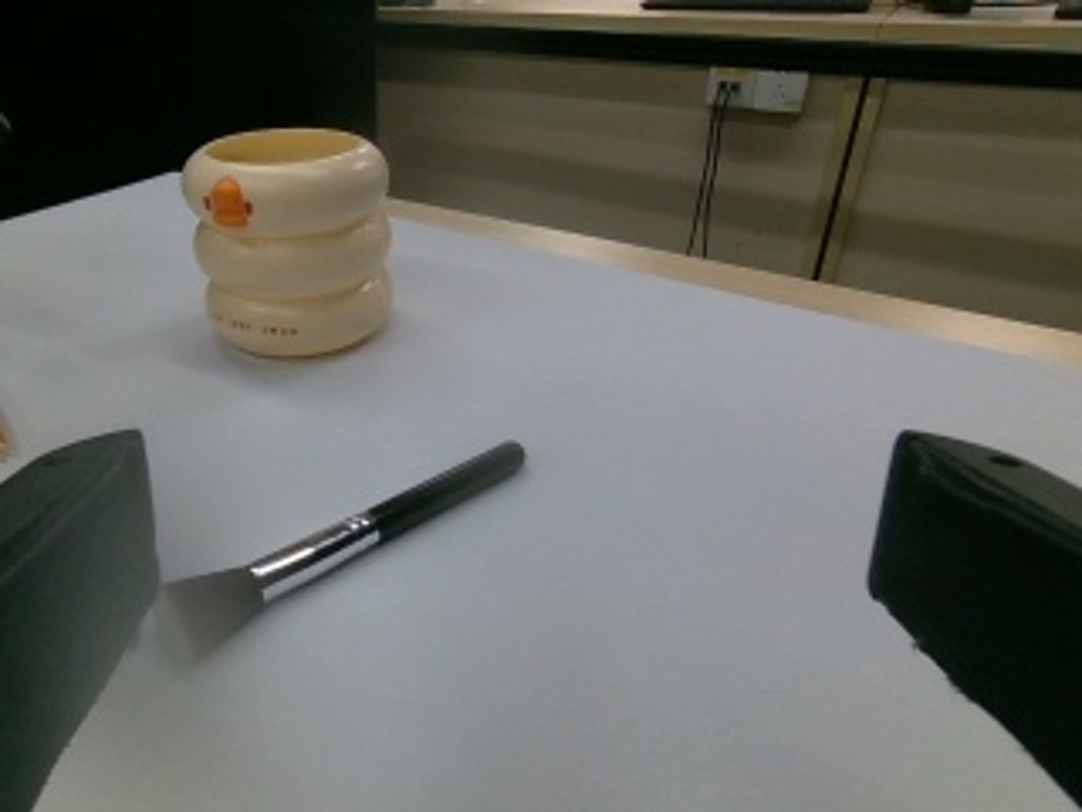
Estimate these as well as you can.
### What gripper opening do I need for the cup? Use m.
Just about 0.098 m.

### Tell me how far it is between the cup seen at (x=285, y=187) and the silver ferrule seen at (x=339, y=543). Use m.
~0.170 m

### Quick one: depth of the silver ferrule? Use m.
Close to 0.251 m.

